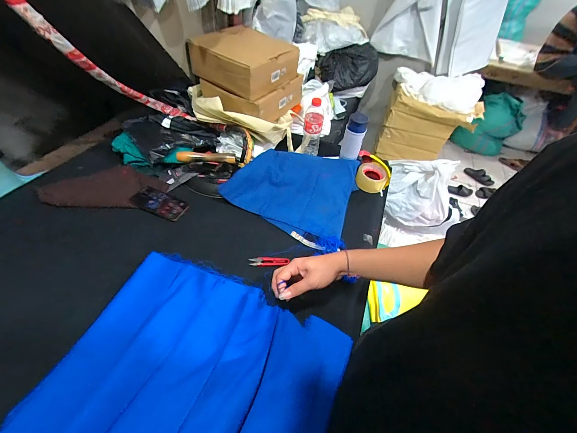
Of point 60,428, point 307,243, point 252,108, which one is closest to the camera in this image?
point 60,428

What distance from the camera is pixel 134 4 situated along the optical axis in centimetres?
64.0

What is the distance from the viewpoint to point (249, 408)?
474 millimetres

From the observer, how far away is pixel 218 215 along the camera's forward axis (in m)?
0.77

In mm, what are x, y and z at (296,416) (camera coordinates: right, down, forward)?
(14, 362, 480)

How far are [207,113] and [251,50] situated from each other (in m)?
0.26

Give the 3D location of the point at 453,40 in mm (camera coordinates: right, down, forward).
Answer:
(734, -785, 1175)

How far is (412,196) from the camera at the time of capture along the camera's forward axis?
1.37 meters

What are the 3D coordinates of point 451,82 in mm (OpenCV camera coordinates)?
(801, -657, 1296)

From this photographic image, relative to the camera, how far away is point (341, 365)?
0.53 meters

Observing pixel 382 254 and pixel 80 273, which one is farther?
pixel 80 273

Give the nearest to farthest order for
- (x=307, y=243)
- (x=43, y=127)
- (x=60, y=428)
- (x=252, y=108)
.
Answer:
(x=60, y=428), (x=307, y=243), (x=252, y=108), (x=43, y=127)

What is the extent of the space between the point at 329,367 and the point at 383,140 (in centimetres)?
122.3

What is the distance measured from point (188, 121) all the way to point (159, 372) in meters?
0.72

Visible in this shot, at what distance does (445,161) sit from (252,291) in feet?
3.88

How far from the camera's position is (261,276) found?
65.3 cm

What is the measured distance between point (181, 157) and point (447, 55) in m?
1.31

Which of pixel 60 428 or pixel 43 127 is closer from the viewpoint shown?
pixel 60 428

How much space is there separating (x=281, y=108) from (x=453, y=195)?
1.95 meters

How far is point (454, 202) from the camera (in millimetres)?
2221

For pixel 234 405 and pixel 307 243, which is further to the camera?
pixel 307 243

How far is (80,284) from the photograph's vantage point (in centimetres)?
72.6

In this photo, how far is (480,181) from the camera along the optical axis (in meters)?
2.38
